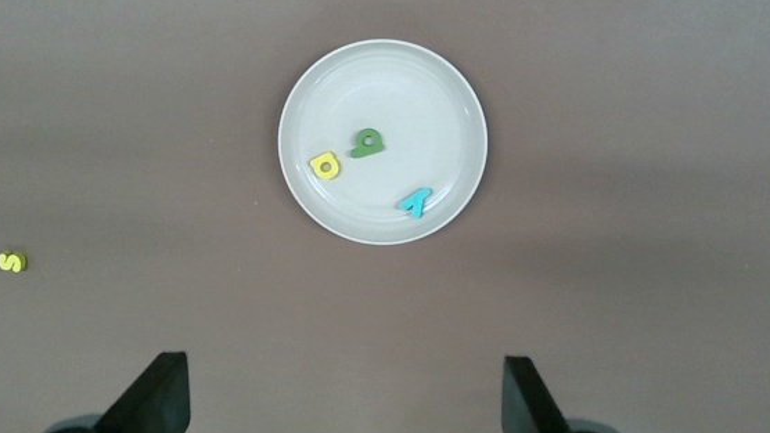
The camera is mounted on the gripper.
Along its own axes, the gripper should go toward the yellow letter at (326, 166) by 4.5 centimetres left and 2.4 centimetres up.
The axial distance from the jaws to the yellow letter at (326, 166) is 37.2 centimetres.
The gripper's remaining advance to be level with the dark green letter at (370, 140) is 37.1 centimetres.
